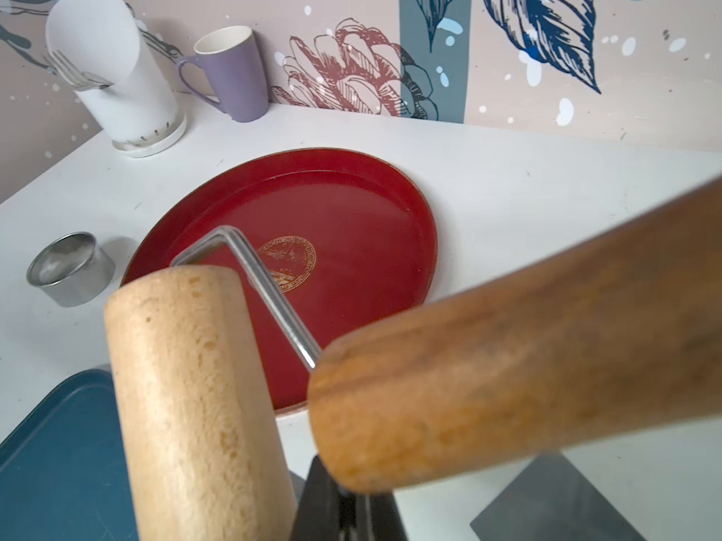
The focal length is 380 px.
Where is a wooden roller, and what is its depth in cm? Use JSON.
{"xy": [208, 471], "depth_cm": 8.8}
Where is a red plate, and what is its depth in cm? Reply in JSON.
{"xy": [331, 213], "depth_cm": 41.0}
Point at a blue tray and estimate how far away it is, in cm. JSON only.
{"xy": [32, 532], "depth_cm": 25.5}
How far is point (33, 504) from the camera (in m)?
0.267
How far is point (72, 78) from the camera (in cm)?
42.5
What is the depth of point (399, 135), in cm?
49.1
